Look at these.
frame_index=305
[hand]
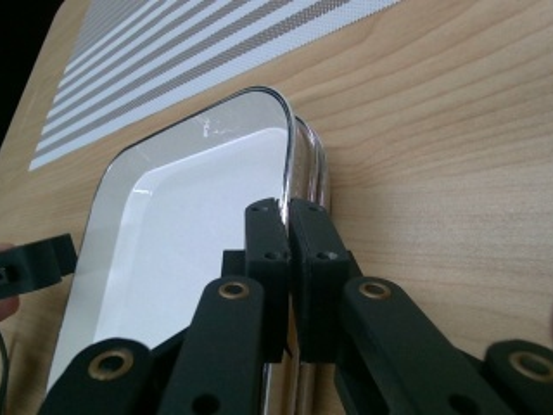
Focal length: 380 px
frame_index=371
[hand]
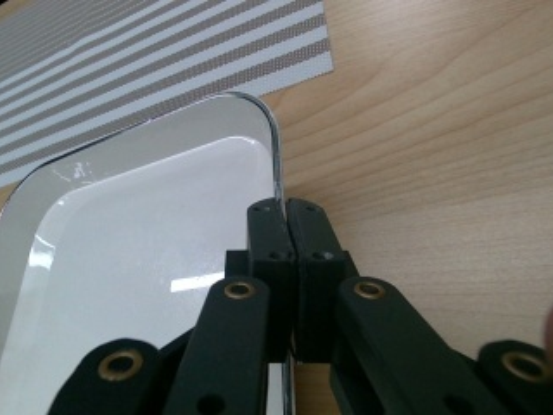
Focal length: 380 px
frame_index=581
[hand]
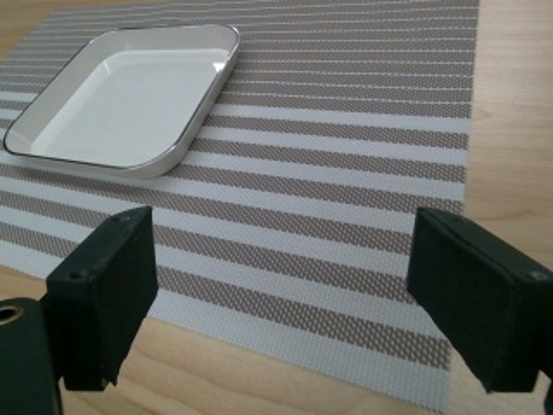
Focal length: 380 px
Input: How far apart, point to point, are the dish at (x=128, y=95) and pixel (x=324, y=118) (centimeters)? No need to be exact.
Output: 16 cm
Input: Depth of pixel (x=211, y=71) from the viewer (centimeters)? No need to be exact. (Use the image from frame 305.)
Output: 24 cm
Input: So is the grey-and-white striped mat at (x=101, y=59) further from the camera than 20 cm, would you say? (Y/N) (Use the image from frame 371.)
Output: Y
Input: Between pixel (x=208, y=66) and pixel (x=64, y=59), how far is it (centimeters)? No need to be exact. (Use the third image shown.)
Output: 17 cm
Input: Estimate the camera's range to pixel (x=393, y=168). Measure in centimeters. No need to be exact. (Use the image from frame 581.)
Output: 20 cm
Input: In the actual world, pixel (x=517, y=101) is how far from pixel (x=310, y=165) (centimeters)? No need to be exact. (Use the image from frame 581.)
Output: 12 cm
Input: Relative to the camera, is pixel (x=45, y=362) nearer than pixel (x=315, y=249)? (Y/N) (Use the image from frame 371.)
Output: N
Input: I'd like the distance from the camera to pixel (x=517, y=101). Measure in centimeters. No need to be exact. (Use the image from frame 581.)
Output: 21 cm
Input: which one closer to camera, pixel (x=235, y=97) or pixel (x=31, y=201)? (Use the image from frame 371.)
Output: Pixel (x=235, y=97)
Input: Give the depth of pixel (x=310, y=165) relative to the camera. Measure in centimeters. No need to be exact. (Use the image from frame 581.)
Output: 21 cm
